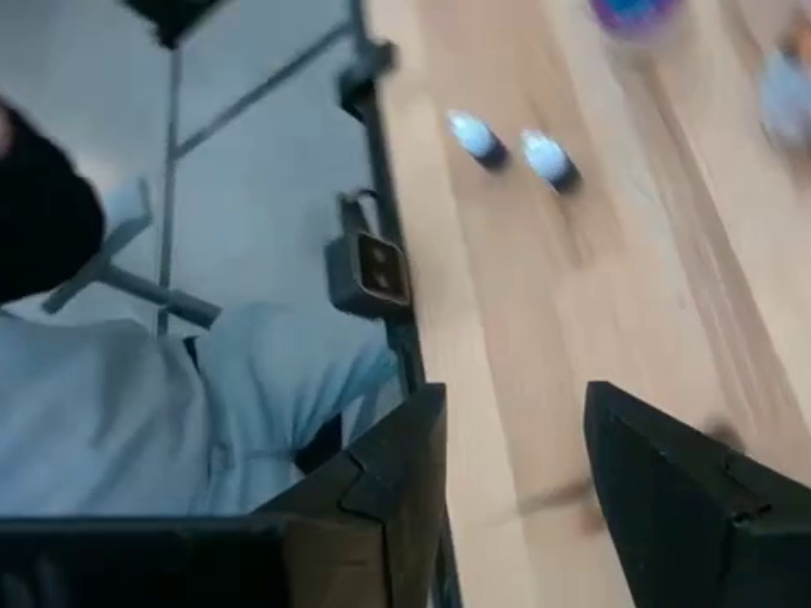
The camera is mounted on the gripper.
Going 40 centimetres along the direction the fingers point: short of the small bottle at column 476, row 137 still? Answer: No
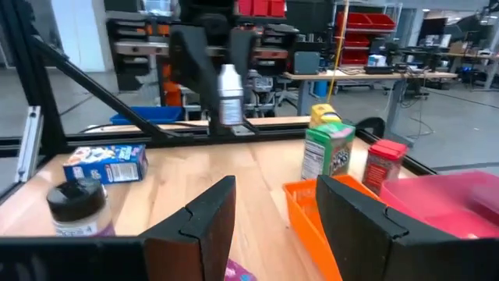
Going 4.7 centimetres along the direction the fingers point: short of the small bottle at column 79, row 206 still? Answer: Yes
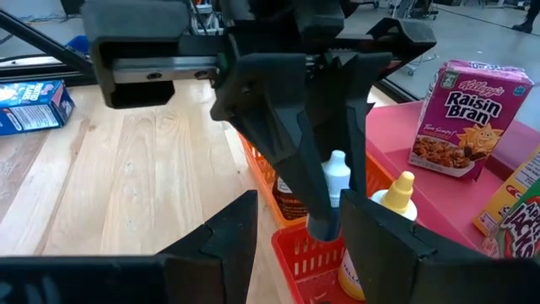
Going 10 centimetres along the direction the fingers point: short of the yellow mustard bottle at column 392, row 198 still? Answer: No
